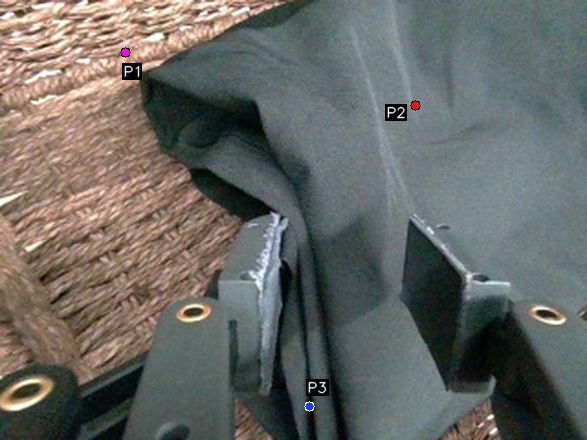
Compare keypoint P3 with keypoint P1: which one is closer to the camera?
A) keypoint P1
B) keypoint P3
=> B)
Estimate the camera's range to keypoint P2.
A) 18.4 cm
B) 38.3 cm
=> A)
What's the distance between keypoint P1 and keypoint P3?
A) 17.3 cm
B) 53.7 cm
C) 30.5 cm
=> A)
